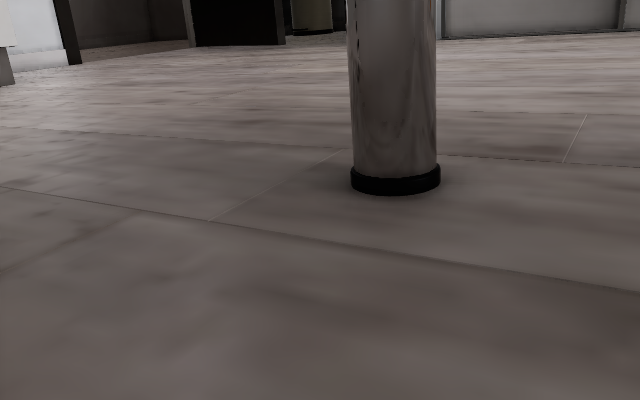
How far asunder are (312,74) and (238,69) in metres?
0.33

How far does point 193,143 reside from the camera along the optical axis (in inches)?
22.51

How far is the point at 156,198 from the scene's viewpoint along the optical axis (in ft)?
1.31

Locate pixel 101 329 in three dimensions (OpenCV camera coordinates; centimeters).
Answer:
(-9.5, 5.6, 23.0)

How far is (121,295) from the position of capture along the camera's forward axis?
0.847ft

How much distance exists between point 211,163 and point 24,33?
1.89 metres

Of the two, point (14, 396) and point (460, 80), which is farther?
point (460, 80)

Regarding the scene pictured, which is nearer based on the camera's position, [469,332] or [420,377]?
[420,377]

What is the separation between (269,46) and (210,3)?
1.521 feet

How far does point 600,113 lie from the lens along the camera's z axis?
1.827ft

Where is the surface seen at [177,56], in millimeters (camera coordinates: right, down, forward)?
(-577, -581, 2149)

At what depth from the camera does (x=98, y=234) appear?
1.109 ft

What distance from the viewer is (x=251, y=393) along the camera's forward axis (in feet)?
0.60

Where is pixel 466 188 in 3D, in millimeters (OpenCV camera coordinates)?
(101, -8, 367)

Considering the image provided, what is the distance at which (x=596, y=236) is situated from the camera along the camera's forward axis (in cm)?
27.9

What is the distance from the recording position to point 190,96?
37.06 inches

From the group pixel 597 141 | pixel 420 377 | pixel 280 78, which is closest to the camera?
pixel 420 377

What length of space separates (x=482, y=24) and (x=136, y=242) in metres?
1.74

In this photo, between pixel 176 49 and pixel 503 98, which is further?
pixel 176 49

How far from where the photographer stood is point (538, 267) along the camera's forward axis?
252 mm

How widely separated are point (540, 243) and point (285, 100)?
0.59 meters

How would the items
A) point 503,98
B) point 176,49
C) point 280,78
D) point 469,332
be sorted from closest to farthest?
point 469,332 < point 503,98 < point 280,78 < point 176,49

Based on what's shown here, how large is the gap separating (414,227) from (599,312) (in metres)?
0.12
